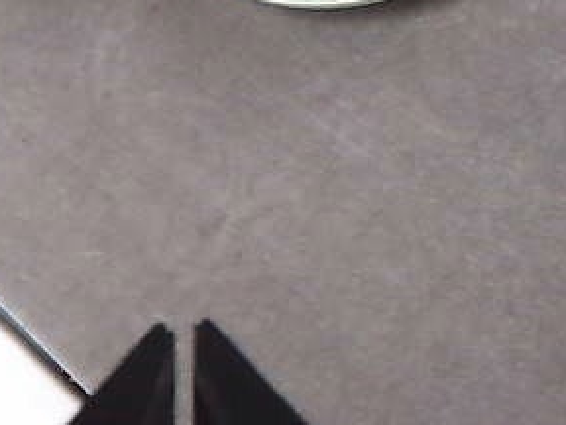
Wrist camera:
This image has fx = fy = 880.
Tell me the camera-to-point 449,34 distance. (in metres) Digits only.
0.372
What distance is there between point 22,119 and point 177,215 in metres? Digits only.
0.093
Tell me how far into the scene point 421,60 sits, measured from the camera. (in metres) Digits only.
0.371
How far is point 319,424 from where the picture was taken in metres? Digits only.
0.337
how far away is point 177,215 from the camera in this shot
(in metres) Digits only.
0.372
